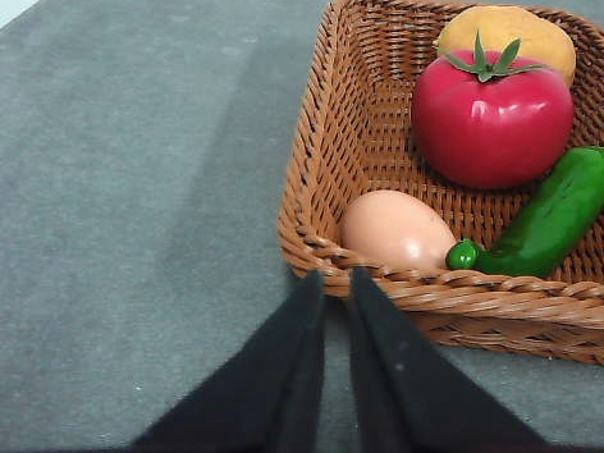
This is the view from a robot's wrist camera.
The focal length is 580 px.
<question>To tow the green pepper seen at (553, 211) further from the centre of the photo, which side of it should the rope be tied to, left or right?</question>
<answer>right</answer>
<question>To carry something from the green pepper seen at (553, 211) over to the egg seen at (397, 230), which direction in the camera image does the arm travel, left or right?</question>
<answer>left</answer>
<question>To make space for a caption beside the egg seen at (397, 230), away from the tomato seen at (492, 120), should the image be padded on the right or left edge?</question>
<answer>left</answer>
